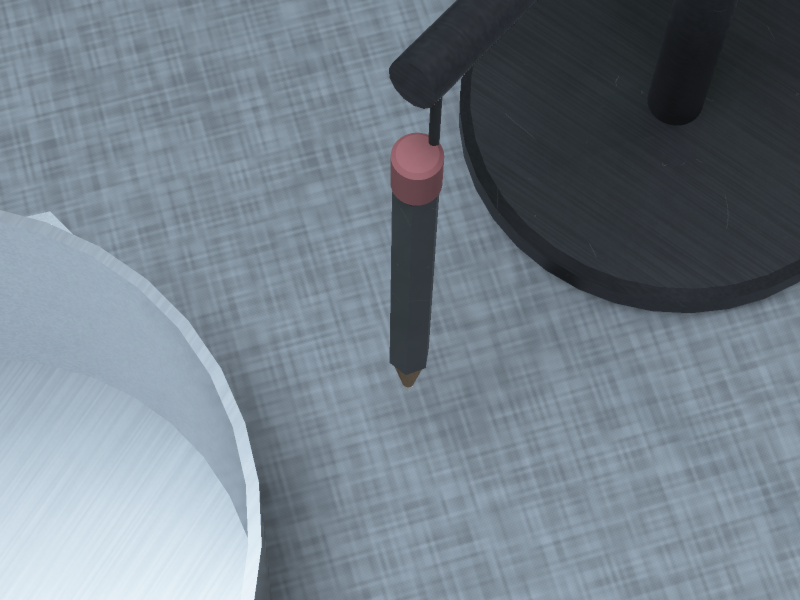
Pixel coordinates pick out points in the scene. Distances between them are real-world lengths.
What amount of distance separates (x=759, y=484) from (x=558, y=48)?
0.146 metres

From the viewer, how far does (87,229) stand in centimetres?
54.2

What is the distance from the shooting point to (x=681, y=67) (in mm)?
513

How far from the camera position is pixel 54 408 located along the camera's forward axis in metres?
0.515

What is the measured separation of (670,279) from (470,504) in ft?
0.287

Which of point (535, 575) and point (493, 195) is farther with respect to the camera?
point (493, 195)

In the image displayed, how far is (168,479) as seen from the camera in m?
0.507

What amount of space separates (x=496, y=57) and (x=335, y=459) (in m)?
0.134

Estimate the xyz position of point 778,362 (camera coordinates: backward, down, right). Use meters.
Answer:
(-0.527, 0.018, 0.111)

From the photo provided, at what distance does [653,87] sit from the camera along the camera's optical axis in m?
0.535

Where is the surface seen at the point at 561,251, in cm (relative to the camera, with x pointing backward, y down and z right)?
(-52.6, -1.4, 4.7)

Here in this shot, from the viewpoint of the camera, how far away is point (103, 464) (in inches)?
20.02

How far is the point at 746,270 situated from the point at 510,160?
77 millimetres

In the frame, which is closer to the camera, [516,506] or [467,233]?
[516,506]

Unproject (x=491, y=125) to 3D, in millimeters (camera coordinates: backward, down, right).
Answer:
(-542, -53, 28)

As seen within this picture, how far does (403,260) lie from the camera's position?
1.295 ft

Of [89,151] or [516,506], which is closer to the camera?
[516,506]

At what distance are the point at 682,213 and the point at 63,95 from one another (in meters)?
0.194

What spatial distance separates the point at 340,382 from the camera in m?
0.523

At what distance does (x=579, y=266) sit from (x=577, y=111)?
5.1 centimetres

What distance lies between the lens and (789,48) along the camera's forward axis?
554mm
